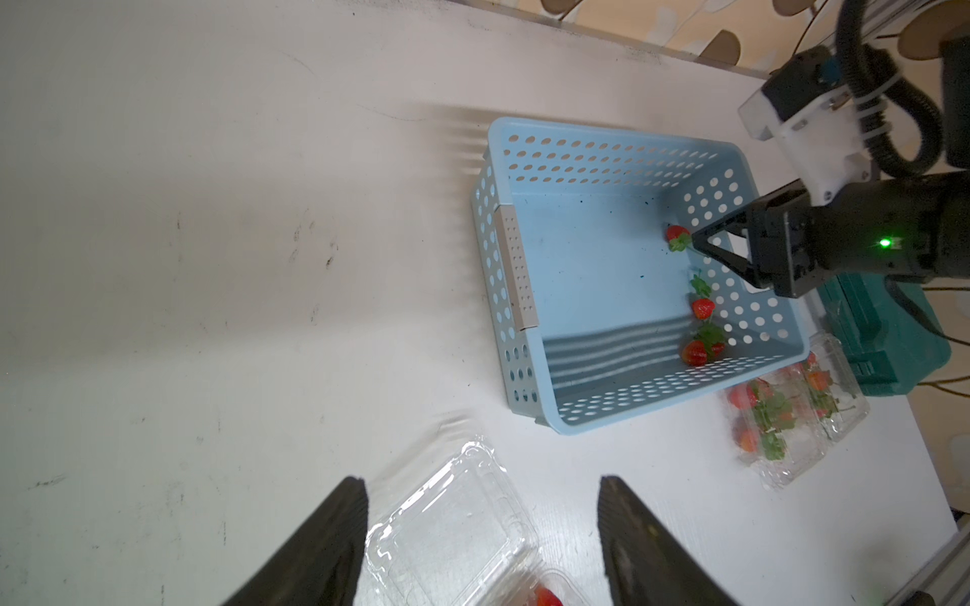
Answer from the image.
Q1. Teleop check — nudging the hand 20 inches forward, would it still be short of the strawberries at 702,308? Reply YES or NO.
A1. NO

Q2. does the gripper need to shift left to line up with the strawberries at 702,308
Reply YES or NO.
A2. NO

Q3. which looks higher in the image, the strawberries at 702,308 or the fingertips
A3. the strawberries at 702,308

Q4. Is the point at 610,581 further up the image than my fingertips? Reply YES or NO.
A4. NO

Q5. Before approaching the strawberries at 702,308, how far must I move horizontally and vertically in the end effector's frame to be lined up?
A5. 9.5 inches to the right, 3.4 inches down

